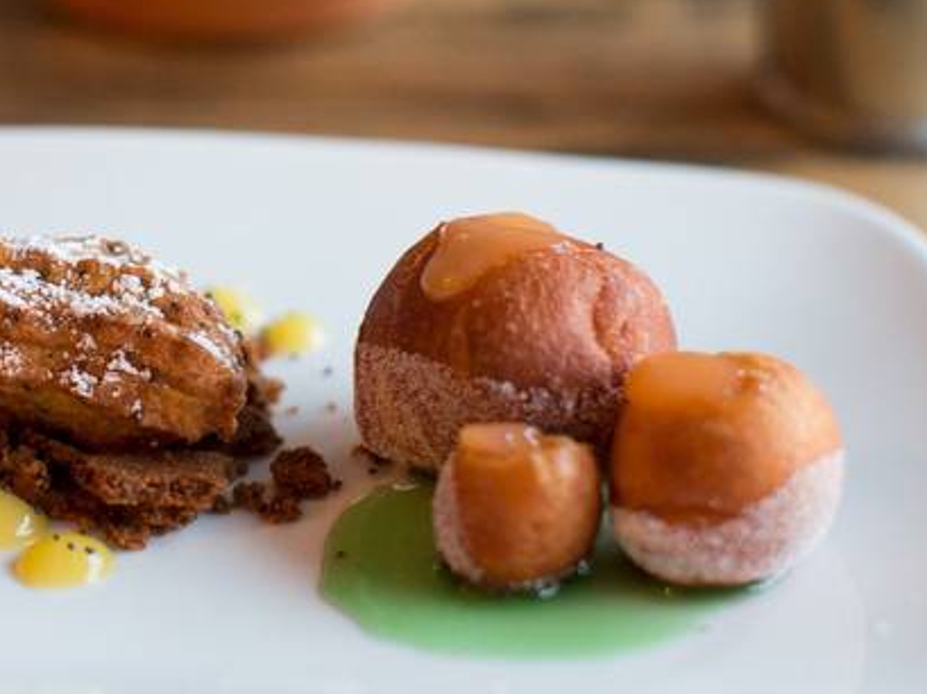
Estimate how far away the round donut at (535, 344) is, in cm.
58.4
